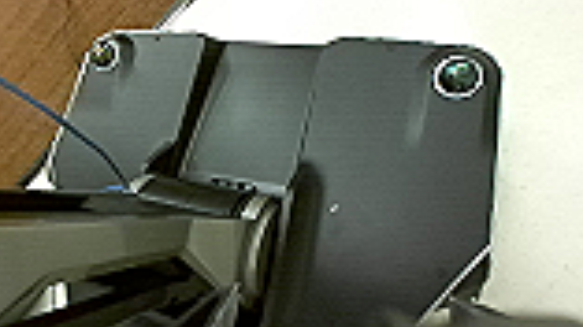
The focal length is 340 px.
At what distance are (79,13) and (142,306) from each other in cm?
86.9

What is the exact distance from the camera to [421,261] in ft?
1.28

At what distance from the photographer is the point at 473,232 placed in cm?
38.7

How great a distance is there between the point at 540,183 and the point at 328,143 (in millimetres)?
438

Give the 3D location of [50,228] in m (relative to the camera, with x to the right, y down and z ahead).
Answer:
(-0.130, 0.035, 0.181)

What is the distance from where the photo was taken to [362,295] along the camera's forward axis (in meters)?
0.39

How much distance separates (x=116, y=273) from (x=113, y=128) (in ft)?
1.08

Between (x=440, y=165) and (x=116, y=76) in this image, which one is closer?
(x=440, y=165)

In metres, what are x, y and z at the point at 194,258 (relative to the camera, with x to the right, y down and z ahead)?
(-0.079, 0.078, 0.276)

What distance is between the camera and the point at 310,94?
0.50m

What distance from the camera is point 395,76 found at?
0.44 m

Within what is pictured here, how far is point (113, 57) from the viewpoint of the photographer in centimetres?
55.2

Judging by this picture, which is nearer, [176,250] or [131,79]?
[176,250]

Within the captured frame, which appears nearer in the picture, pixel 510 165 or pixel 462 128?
pixel 462 128

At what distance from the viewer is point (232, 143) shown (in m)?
0.50

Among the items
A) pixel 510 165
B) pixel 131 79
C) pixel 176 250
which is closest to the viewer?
pixel 176 250

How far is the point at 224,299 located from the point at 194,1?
90.9cm

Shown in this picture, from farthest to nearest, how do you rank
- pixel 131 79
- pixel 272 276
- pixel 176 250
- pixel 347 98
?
pixel 131 79 > pixel 347 98 > pixel 272 276 > pixel 176 250

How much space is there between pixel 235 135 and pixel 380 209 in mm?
237

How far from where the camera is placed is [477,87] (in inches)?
16.24

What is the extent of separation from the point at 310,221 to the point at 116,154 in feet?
1.04

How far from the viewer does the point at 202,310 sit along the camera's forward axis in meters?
0.12

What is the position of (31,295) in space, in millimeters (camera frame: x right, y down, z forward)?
(-139, 71, 180)
